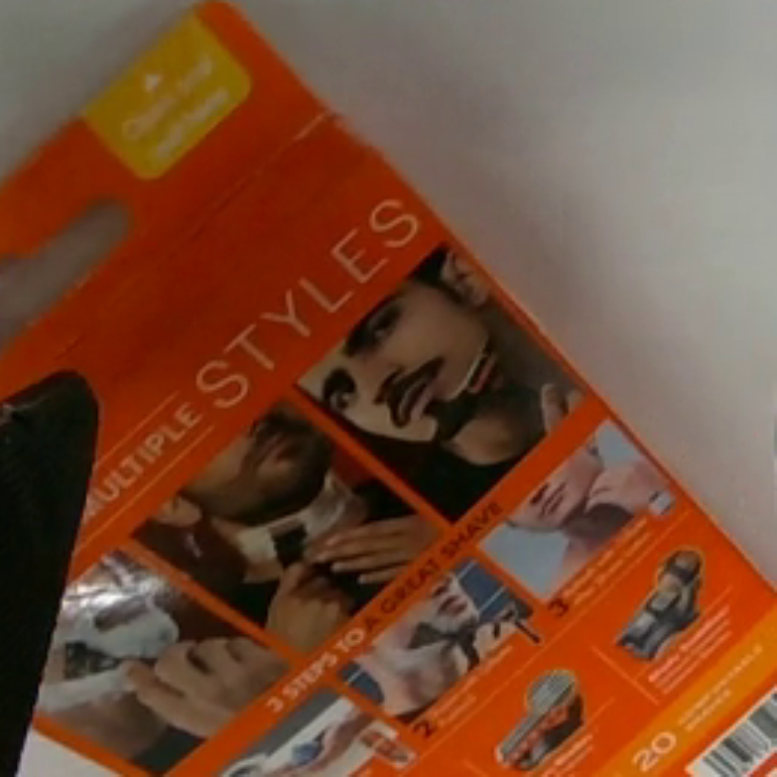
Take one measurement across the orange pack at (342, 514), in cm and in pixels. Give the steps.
Actual size ≈ 9.7 cm
Edge pixels: (85, 753), (540, 333)
Apparent size = √((540 − 85)² + (753 − 333)²) = 619 px
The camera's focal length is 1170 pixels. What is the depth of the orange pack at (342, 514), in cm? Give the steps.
Distance from the camera = focal length × actual size / apparent size = 1170 × 9.7 / 619 = 18.3 cm
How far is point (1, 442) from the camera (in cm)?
11.8
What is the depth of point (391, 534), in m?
0.184
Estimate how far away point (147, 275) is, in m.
0.163
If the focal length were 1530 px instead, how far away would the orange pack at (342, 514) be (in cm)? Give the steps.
Distance from the camera = focal length × actual size / apparent size = 1530 × 9.7 / 619 = 24.0 cm
